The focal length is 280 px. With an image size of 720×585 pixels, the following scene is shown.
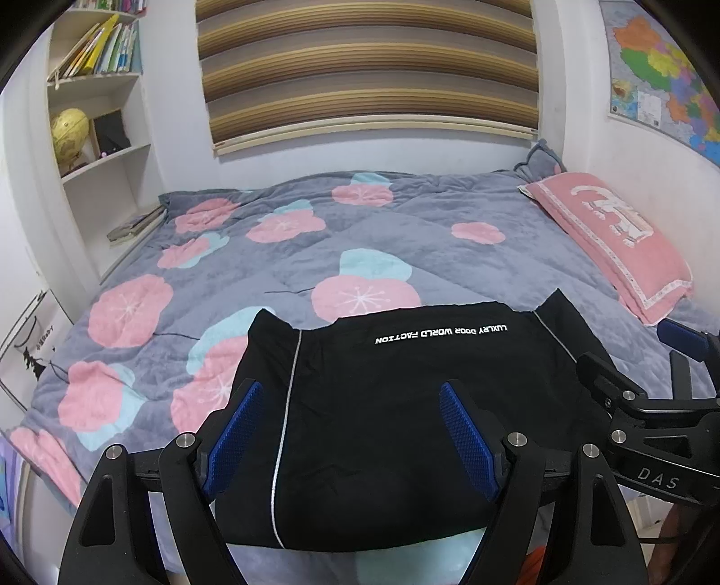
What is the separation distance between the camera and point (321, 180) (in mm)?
1027

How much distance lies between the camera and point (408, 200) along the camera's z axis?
0.910 meters

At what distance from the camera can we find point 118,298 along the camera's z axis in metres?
0.584

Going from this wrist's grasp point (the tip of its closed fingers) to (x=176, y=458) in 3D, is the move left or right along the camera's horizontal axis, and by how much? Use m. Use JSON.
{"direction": "left", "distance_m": 0.053}

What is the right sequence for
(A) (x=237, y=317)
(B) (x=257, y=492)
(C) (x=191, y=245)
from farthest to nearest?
(C) (x=191, y=245) → (A) (x=237, y=317) → (B) (x=257, y=492)

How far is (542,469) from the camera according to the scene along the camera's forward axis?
57 mm

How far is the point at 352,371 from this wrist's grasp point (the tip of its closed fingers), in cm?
19.1

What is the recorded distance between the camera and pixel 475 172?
1.057 m

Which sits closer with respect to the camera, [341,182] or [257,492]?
[257,492]

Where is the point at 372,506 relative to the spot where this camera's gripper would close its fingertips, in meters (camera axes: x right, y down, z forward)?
(0.017, 0.145, 0.072)

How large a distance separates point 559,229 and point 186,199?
1460mm

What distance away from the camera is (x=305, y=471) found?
0.767 ft

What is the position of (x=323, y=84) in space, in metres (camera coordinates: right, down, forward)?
(-0.115, -0.817, 0.793)

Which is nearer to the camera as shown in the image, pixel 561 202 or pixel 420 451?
pixel 420 451

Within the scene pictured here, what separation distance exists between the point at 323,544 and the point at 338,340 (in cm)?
24.4

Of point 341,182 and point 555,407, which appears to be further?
point 341,182

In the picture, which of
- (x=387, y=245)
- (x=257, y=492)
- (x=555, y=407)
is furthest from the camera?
(x=387, y=245)

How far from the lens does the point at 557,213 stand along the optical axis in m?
0.732

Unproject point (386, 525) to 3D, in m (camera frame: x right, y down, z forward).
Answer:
(0.028, 0.195, 0.190)

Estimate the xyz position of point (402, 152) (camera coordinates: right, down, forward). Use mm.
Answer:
(194, -622, 1009)

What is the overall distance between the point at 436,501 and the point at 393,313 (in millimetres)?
243

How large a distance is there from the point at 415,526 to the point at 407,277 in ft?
1.570

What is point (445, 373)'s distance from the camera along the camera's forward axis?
0.962 ft

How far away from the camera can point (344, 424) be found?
0.275 metres

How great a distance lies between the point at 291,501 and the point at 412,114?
1.164 m

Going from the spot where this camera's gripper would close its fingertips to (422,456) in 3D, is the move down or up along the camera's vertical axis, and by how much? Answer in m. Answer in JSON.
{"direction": "down", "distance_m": 0.109}

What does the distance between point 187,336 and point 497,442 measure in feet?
1.825
